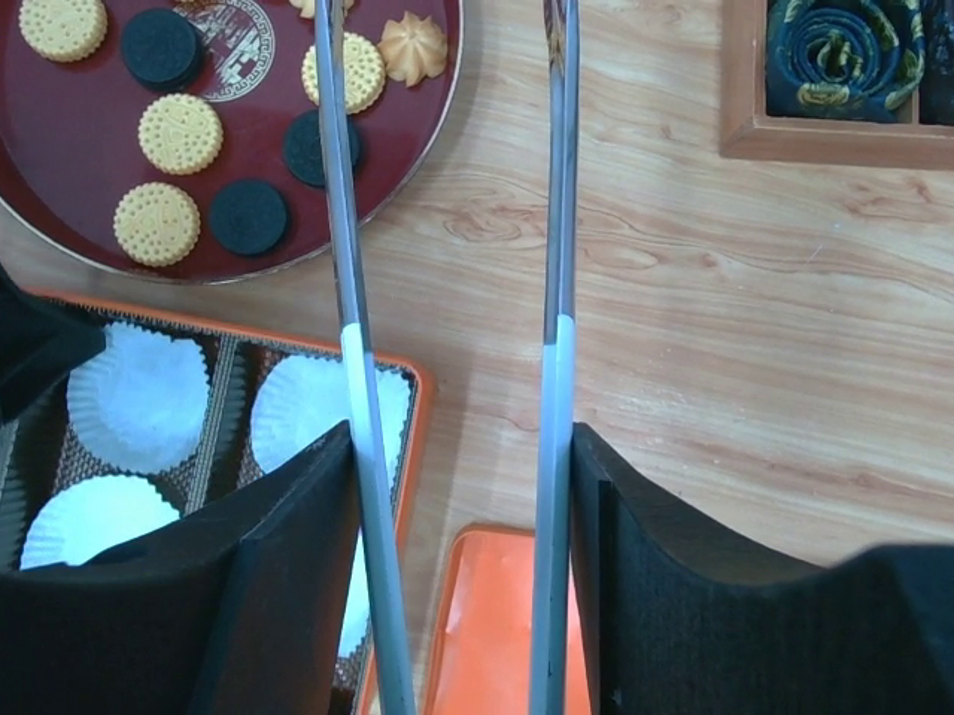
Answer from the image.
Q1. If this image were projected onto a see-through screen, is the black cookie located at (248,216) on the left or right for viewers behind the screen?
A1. Right

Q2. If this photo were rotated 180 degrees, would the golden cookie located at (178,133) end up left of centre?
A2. No

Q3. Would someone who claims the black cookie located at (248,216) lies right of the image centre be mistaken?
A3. Yes

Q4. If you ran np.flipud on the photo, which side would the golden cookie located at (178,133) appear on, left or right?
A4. Left

